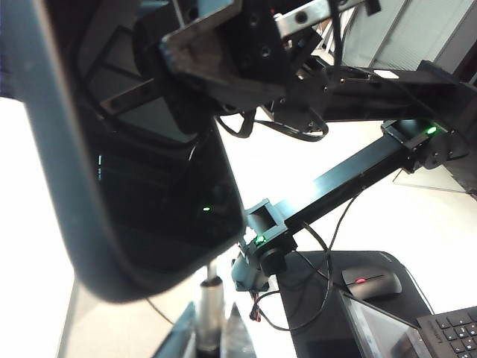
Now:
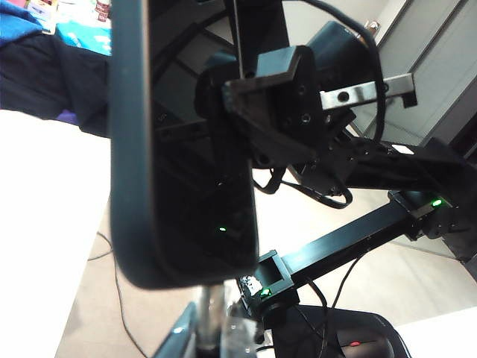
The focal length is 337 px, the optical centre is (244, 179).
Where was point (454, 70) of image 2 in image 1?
out of view
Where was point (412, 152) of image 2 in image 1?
[397, 76]
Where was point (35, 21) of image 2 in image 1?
out of view
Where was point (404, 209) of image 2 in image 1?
[397, 141]
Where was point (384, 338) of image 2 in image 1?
[391, 273]
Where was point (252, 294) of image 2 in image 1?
[247, 243]
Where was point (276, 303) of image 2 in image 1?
[272, 248]
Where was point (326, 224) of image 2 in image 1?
hidden
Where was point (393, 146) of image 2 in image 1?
[376, 71]
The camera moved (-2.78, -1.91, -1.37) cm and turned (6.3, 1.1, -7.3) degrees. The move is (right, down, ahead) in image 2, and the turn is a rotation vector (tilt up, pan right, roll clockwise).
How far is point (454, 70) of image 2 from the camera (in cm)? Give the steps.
Match in image 1: out of view, so can't triangulate
Depth by eye ≈ 329.3 cm
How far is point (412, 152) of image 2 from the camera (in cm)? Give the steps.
Match in image 1: (397, 76)
Lens distortion: small
Corrected for the turn = (397, 76) rotated by (-6.3, -1.1, 7.3) degrees = (395, 135)
Parallax in x = 395 - 412 = -17 px
Pixels from centre = 395 - 244 = 151 px
Depth = (focal length · move right - pixels from centre · move ahead) / parallax = (337 · (-2.78) - 151 · (-1.37)) / (-17) = (-936.86 - (-206.87)) / (-17) = -729.99 / (-17) = 42.9 cm
